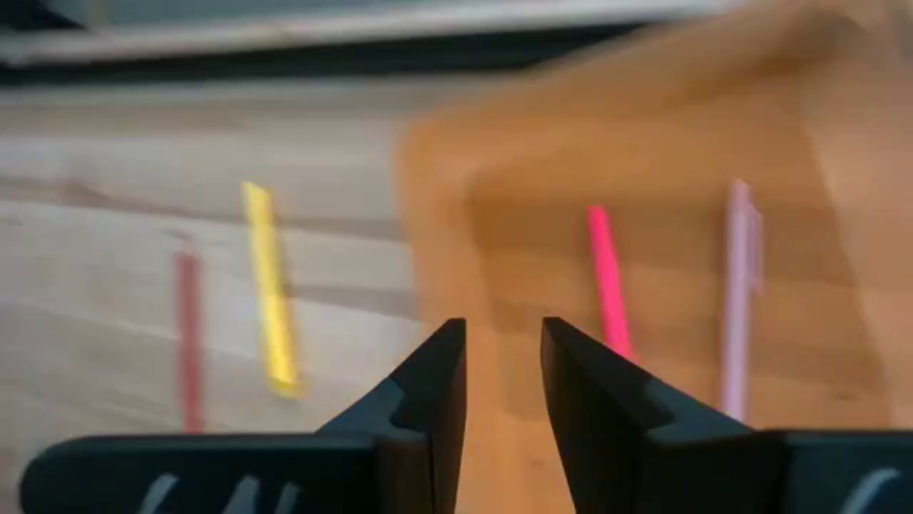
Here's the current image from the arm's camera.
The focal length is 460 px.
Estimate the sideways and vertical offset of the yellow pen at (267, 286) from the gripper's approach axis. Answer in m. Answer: Left 0.140 m / down 0.069 m
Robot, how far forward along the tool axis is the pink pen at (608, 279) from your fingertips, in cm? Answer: 11.8 cm
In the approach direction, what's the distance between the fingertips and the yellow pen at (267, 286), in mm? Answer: 181 mm
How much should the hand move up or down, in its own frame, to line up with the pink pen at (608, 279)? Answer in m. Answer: Down 0.036 m
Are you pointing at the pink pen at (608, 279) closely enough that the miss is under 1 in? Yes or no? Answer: No
